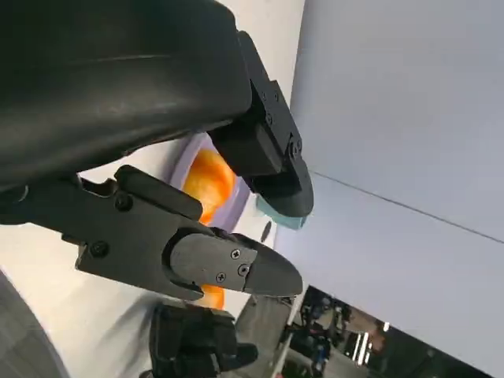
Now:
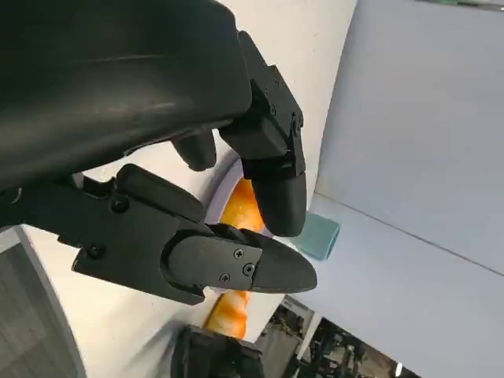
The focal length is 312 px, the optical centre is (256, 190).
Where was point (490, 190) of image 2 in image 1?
[452, 151]
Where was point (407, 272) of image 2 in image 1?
[379, 235]
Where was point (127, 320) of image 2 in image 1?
[94, 299]
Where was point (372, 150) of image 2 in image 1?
[339, 118]
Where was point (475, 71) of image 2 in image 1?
[434, 31]
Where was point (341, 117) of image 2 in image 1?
[308, 85]
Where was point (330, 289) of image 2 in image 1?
[309, 256]
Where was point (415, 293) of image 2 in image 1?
[387, 254]
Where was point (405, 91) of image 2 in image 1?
[369, 55]
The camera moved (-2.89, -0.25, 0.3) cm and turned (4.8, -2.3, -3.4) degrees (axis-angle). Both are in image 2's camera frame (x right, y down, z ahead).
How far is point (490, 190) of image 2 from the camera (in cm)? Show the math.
In image 1: (452, 151)
Lens distortion: small
Without the rotation = (452, 151) rotated by (-4.8, 2.3, 3.4) degrees = (470, 189)
Disparity in x = 470 - 490 = -20 px
Pixels from centre = 470 - 256 = 214 px
Depth = (focal length * move right - pixels from centre * move ahead) / disparity = (312 * (-2.89) - 214 * 0.3) / (-20) = (-901.68 - 64.2) / (-20) = -965.88 / (-20) = 48.3 cm
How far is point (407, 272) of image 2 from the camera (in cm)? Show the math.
In image 1: (379, 235)
Lens distortion: small
Without the rotation = (379, 235) rotated by (-4.8, 2.3, 3.4) degrees = (392, 271)
Disparity in x = 392 - 407 = -15 px
Pixels from centre = 392 - 256 = 136 px
Depth = (focal length * move right - pixels from centre * move ahead) / disparity = (312 * (-2.89) - 136 * 0.3) / (-15) = (-901.68 - 40.8) / (-15) = -942.48 / (-15) = 62.8 cm
